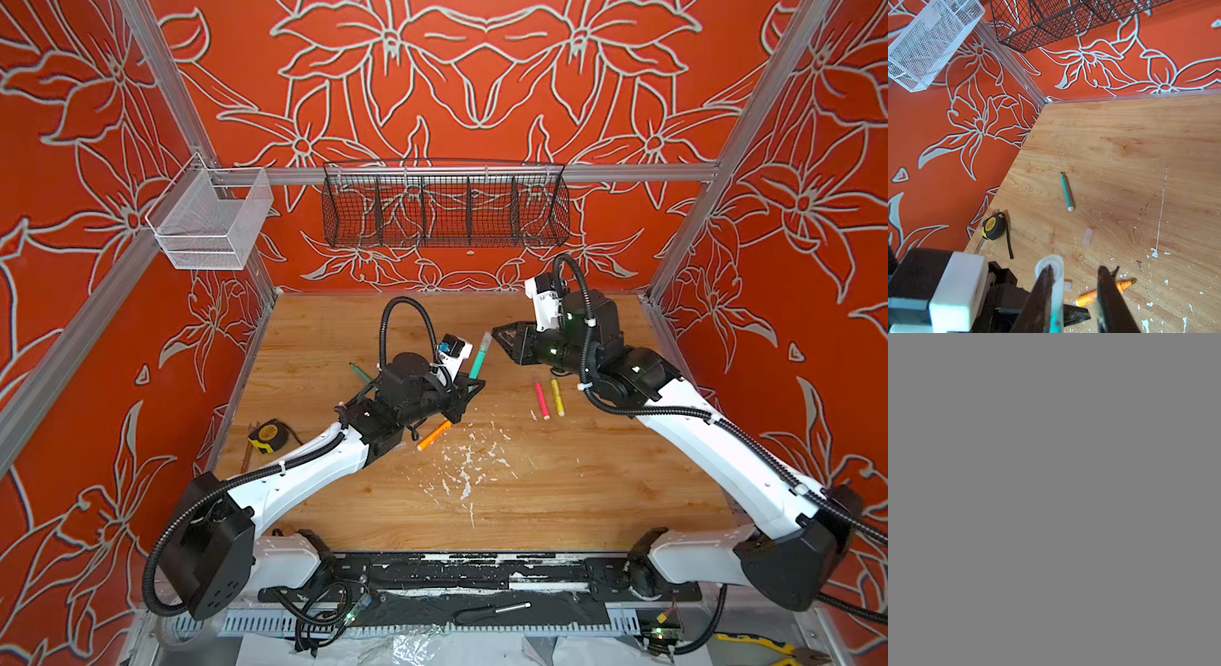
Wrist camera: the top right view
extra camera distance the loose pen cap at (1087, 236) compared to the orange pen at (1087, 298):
69 mm.
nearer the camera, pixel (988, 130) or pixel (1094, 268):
Pixel (1094, 268).
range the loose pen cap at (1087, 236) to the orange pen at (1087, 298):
112 mm.
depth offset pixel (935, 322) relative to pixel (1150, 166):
-316 mm.
